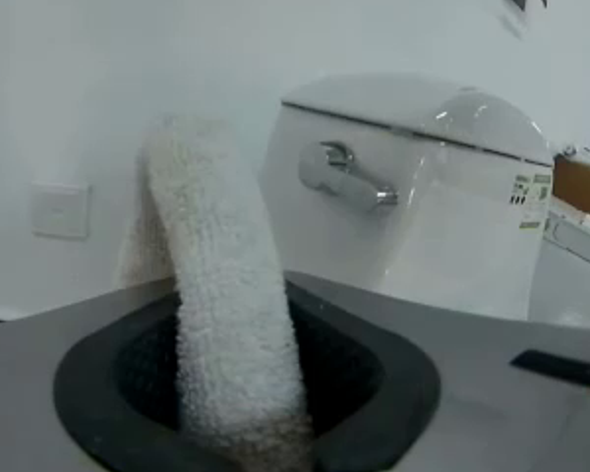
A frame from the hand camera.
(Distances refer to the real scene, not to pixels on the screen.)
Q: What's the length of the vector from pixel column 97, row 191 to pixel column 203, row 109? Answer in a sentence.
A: Pixel column 97, row 191 and pixel column 203, row 109 are 0.222 m apart.
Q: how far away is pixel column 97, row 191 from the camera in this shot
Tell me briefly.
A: Pixel column 97, row 191 is at a depth of 0.410 m.
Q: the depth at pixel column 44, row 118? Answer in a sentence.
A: In this image, the depth of pixel column 44, row 118 is roughly 0.310 m.
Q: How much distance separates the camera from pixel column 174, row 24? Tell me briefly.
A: The depth of pixel column 174, row 24 is 0.319 m.
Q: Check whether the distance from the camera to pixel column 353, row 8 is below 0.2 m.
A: no
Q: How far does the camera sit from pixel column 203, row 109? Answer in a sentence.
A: Looking through the camera, pixel column 203, row 109 is about 0.414 m away.
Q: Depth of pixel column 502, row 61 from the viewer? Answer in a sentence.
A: The camera sees pixel column 502, row 61 at a depth of 0.716 m.
